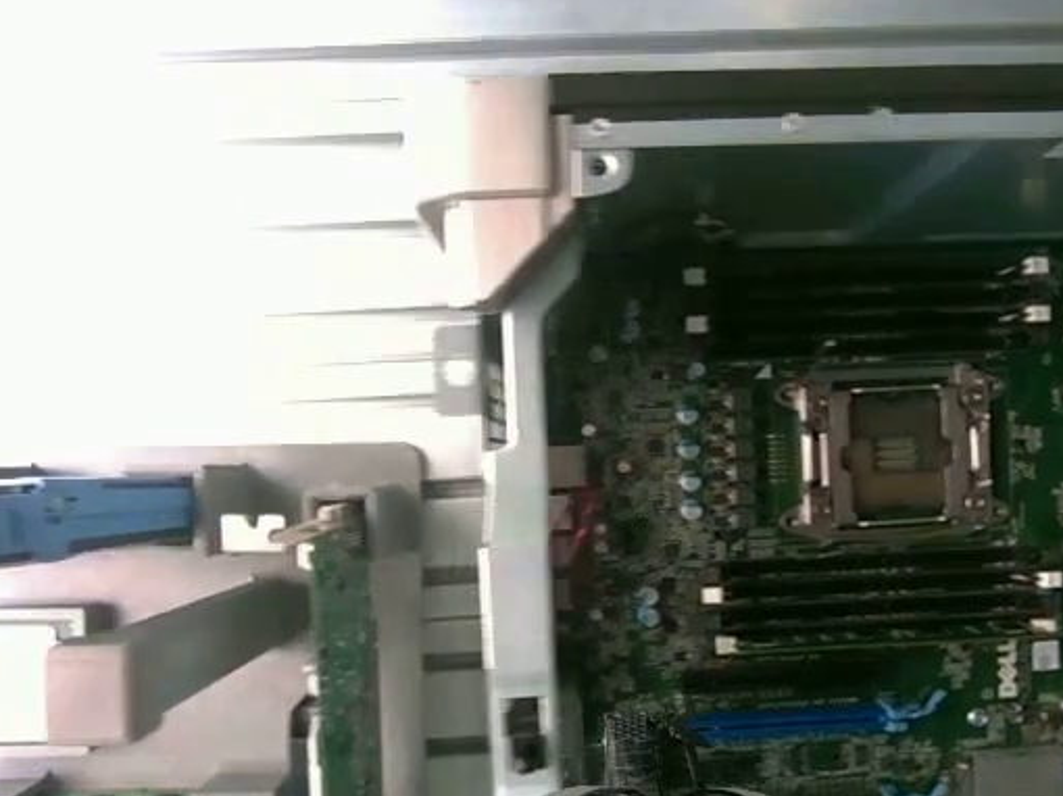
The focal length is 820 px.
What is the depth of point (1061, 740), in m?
0.372
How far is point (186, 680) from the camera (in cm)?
26.8
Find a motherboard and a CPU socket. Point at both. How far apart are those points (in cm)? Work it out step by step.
Motherboard: at (876, 536), depth ~ 36.2 cm
CPU socket: at (895, 438), depth ~ 36.2 cm
Offset in the image plane ~ 4.4 cm
Depth offset = 36.2 - 36.2 = 0.0 cm
Total distance = sqrt(offset in the image plane**2 + depth offset**2) = sqrt(4.4**2 + 0.0**2) = 4.4 cm
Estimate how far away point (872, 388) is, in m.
0.361
